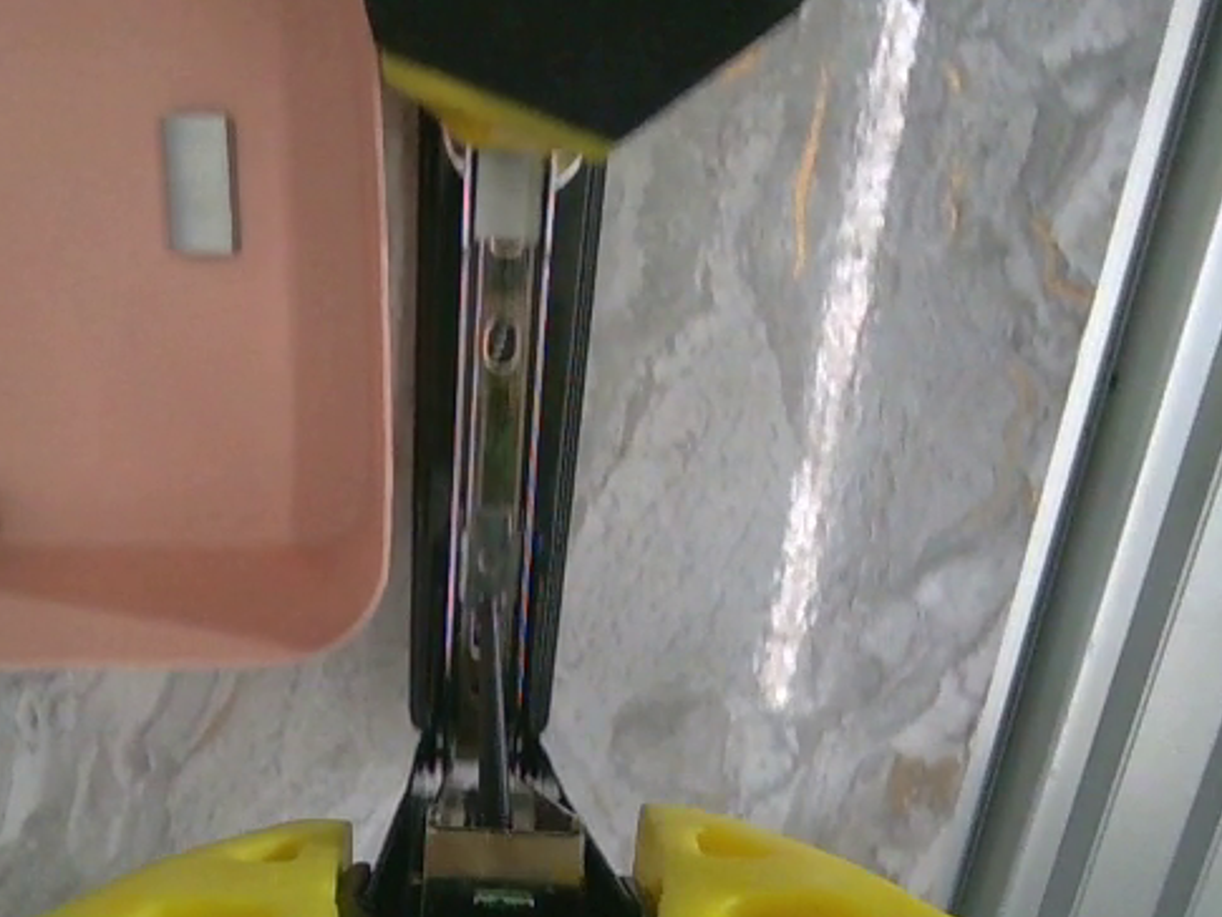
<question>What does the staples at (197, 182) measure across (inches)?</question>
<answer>Maybe 0.5 inches.</answer>
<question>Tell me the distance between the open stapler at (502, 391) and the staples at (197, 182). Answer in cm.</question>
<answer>Somewhere around 7.2 centimetres.</answer>
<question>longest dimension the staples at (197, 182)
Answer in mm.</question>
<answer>It comes to about 27 millimetres.</answer>
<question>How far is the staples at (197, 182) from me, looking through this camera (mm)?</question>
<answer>Close to 191 millimetres.</answer>
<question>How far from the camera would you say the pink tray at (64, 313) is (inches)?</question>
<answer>Its depth is about 7.9 inches.</answer>
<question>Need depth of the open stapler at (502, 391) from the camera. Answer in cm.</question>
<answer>That's 19.3 centimetres.</answer>
